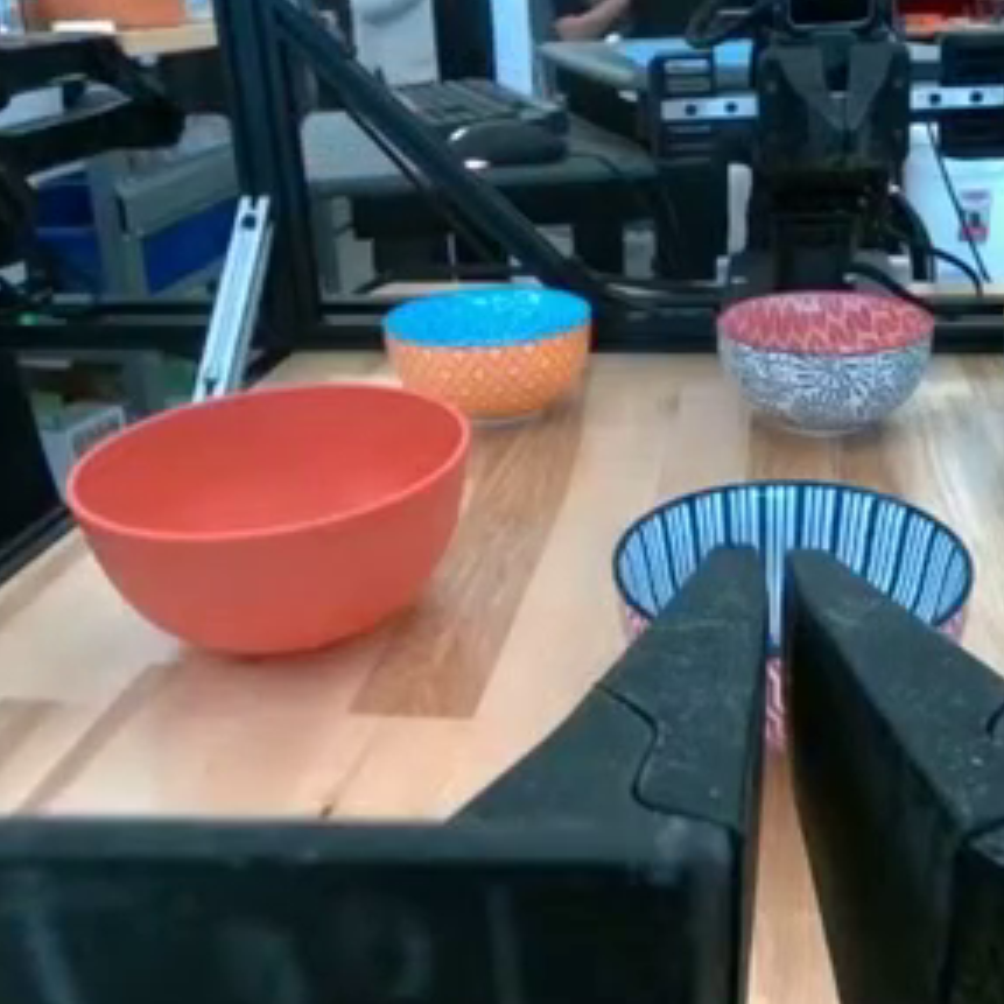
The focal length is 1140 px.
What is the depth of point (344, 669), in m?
0.422
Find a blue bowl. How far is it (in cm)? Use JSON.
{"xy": [837, 519], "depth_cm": 42.4}
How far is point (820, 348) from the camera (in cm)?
65.6
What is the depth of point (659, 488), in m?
0.562
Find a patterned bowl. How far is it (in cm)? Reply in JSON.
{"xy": [837, 376], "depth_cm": 57.6}
